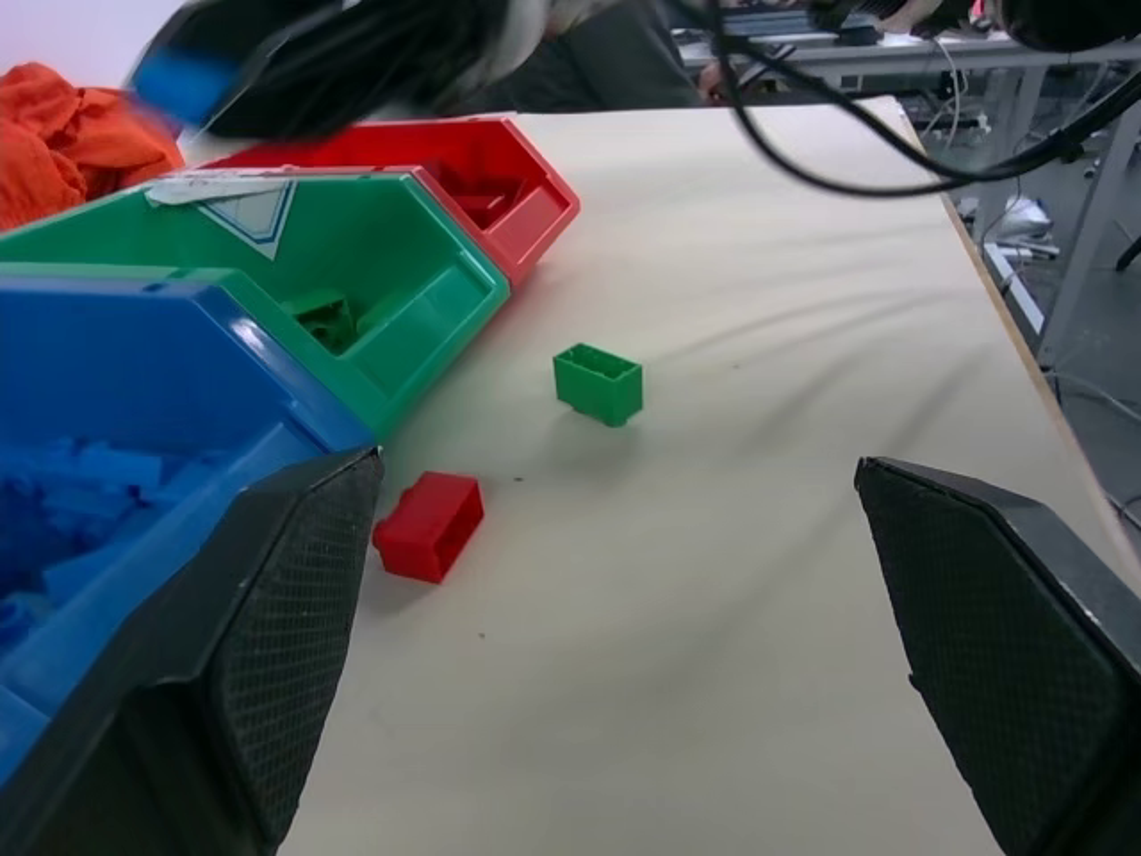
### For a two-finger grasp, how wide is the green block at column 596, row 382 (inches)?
1.0 inches.

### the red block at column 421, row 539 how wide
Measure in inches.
0.9 inches.

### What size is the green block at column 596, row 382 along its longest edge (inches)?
1.5 inches.

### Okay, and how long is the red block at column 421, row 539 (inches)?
1.4 inches.

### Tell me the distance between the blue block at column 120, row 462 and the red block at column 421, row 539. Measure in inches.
4.0 inches.

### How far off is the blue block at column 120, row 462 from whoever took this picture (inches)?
8.6 inches.

